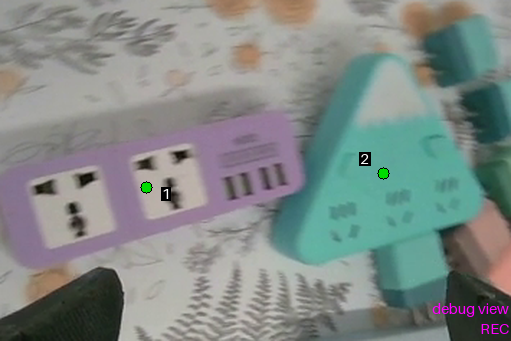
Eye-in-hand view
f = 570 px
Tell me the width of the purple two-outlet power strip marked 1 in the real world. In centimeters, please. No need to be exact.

5cm

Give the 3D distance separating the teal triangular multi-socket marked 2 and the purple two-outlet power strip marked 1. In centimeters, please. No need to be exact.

14cm

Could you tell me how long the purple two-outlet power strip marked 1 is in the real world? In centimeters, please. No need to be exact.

16cm

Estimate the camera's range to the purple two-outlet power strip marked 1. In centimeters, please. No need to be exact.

29cm

